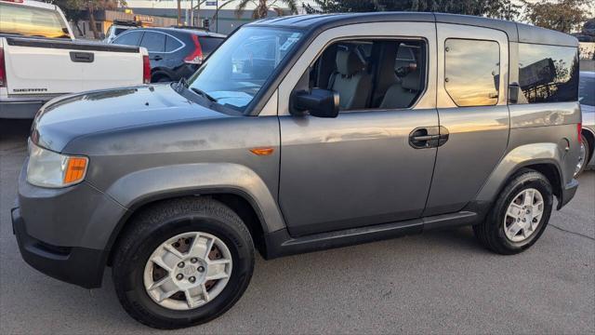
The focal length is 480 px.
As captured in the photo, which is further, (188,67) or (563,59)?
(188,67)

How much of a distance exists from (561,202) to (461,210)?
1175mm

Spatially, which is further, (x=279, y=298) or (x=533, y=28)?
(x=533, y=28)

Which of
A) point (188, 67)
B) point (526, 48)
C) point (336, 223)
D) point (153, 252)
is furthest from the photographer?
point (188, 67)

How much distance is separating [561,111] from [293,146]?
8.28 ft

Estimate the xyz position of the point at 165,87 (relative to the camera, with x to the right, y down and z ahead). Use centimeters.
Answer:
(-108, -65, 393)

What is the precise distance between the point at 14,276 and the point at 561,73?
15.1 ft

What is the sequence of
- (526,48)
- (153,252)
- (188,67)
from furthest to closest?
(188,67)
(526,48)
(153,252)

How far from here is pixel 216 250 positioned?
298cm

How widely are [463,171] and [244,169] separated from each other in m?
1.76

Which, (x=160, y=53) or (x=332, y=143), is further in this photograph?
(x=160, y=53)

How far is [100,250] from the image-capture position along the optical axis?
2643mm

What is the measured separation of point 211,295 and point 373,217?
1.24m

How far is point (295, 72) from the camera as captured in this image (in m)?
3.05

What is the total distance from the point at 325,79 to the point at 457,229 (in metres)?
2.07

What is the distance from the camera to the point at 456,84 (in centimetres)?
360

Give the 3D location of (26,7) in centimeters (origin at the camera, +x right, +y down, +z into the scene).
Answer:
(-426, -251, 759)

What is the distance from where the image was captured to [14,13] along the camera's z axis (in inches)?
293

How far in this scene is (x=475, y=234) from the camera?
4238mm

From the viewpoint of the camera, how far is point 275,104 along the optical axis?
9.82 feet

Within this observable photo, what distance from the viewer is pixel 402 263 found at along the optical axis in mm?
3936

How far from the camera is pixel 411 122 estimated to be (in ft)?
11.0

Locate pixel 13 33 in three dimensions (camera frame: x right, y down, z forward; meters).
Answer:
(-4.41, -2.08, 7.48)
